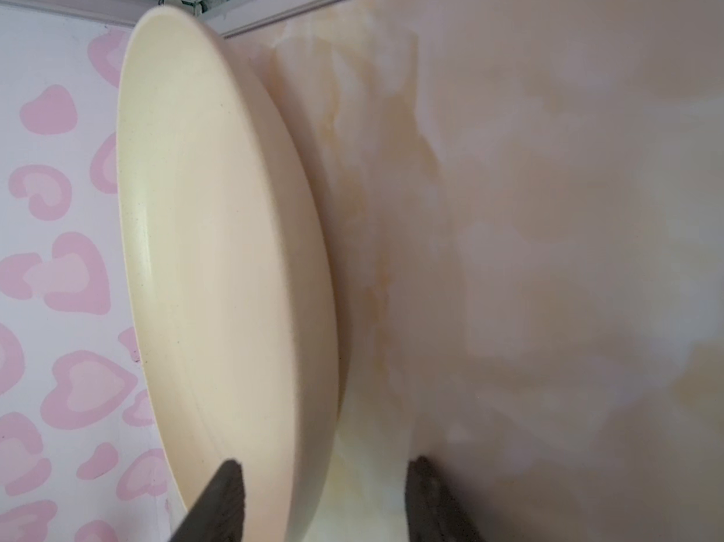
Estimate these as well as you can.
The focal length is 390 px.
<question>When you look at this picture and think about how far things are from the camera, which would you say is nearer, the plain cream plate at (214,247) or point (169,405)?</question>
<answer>The plain cream plate at (214,247), it seems.</answer>
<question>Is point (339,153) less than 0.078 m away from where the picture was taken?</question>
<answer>no</answer>
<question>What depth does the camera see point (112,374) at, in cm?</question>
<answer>I'd estimate 34.2 cm.</answer>
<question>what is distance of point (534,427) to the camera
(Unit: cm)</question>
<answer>Its depth is about 7.7 cm.</answer>
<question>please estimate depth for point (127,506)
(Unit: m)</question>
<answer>Around 0.390 m.</answer>
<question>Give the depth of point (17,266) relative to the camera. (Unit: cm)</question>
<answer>It's about 27.3 cm away.</answer>
